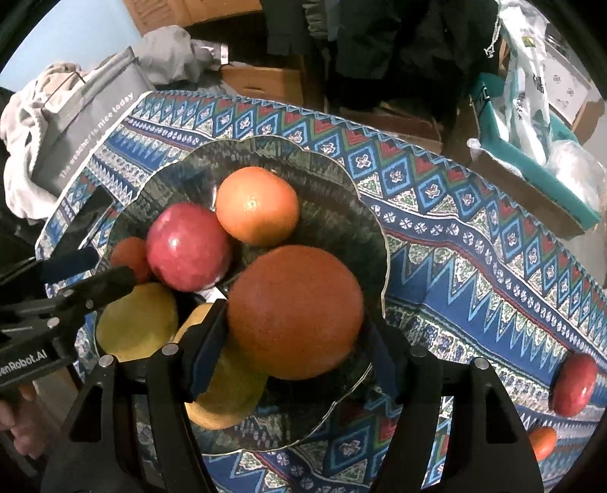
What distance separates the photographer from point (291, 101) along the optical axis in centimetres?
64.1

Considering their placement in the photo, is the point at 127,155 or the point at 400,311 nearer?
the point at 400,311

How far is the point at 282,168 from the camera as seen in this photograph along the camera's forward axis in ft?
0.609

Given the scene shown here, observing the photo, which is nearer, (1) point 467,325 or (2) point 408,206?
(1) point 467,325

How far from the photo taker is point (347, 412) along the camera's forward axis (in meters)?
0.117

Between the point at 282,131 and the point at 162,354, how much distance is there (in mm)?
227

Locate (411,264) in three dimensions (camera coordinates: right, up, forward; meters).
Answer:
(0.086, -0.014, 0.154)

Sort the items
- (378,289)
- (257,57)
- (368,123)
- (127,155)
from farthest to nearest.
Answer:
(257,57) > (368,123) > (127,155) > (378,289)

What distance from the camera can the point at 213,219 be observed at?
0.539 ft

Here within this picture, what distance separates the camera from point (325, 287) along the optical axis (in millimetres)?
87

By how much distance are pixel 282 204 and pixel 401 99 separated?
642mm

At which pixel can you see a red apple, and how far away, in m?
[187,246], 0.147 m

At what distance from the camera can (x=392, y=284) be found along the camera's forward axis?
0.156m

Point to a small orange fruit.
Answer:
[542,441]

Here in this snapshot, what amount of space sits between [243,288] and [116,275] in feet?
0.276

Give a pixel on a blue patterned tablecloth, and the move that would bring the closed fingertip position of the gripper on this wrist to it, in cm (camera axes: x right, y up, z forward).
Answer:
(474, 246), offset (13.2, 3.5, 0.6)

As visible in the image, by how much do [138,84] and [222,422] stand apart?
577mm

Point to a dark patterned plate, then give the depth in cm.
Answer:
[342, 211], 15.8 cm

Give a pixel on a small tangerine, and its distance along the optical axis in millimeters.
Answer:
(131, 256), 161 millimeters

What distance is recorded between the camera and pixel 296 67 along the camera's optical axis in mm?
529

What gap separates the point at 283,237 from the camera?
17.0cm

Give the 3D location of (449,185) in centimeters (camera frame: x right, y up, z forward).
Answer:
(13.7, 5.3, 16.7)
